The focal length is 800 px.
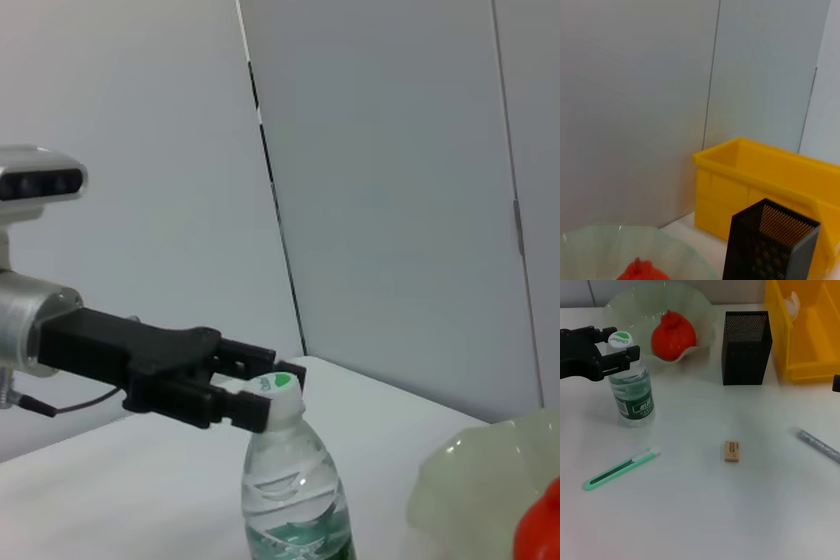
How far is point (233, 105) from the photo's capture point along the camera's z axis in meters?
0.986

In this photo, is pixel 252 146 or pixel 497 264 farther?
pixel 252 146

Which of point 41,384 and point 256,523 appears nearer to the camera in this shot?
point 256,523

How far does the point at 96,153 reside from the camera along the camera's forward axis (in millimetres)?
919

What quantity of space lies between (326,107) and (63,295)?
0.454 m

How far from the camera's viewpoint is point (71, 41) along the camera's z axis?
2.931 feet

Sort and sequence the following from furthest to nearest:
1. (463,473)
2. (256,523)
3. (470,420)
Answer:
(470,420) > (463,473) > (256,523)

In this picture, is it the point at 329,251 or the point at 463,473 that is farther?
the point at 329,251

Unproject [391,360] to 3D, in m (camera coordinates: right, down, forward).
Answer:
(0.124, 0.090, 0.895)

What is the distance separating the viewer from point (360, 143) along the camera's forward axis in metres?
0.831

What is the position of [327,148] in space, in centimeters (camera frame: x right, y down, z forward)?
(5.2, -14.5, 88.9)

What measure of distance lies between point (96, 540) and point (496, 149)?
467 millimetres

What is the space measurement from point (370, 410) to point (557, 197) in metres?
0.322

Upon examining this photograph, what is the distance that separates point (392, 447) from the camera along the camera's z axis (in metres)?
0.753

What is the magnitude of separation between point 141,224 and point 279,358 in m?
0.254

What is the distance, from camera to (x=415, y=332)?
84.2 centimetres

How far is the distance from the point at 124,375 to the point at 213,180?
54.8 cm

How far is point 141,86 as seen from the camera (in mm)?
932

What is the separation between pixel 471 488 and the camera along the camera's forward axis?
58.5cm

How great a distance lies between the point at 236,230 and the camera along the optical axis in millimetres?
1008

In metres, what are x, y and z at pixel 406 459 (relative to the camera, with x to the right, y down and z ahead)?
(0.114, 0.161, 0.723)

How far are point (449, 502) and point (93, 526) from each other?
325 mm

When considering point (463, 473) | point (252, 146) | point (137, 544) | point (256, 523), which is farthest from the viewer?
point (252, 146)
